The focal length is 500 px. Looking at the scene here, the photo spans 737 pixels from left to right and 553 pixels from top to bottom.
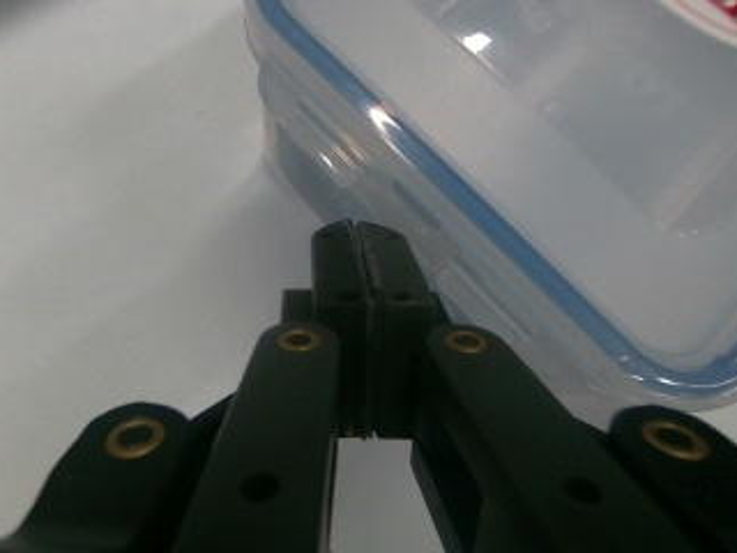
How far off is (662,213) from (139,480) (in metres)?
0.185

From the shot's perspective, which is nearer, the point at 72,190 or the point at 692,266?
the point at 72,190

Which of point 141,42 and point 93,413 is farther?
point 141,42

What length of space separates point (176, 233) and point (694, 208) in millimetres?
175

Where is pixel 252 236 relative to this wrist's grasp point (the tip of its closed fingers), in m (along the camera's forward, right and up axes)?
(0.033, -0.034, 0.018)

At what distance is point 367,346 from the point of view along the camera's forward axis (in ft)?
0.280

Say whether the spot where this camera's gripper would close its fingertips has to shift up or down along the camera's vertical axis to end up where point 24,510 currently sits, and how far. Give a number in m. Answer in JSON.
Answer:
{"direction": "down", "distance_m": 0.050}

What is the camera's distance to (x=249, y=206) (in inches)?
5.86

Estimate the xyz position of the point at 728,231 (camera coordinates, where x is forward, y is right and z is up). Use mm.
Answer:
(184, 123, 16)

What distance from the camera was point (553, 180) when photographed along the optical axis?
0.574 feet

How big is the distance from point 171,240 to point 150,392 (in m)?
0.043

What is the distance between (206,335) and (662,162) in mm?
168

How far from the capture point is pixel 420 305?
0.278 ft

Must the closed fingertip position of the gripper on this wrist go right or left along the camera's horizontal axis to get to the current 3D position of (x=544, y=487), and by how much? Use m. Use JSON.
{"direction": "right", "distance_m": 0.019}

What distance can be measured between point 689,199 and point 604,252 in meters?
0.043

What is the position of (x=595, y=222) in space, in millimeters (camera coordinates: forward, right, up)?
(173, 74, 18)

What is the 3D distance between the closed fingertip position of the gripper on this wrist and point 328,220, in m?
0.047

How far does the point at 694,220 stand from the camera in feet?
0.599

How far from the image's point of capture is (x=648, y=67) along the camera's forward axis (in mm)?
200

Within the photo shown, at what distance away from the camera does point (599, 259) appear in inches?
6.65

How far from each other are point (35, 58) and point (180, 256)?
0.084 meters

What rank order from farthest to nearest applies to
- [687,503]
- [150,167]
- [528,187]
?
1. [528,187]
2. [150,167]
3. [687,503]

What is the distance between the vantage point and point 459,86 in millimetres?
180

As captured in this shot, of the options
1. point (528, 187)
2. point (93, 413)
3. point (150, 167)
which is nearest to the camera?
point (93, 413)

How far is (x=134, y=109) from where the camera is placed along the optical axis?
0.151 m

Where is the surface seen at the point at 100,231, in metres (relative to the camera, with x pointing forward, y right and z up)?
(0.137, -0.078, 0.013)

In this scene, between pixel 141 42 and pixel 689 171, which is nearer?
pixel 141 42
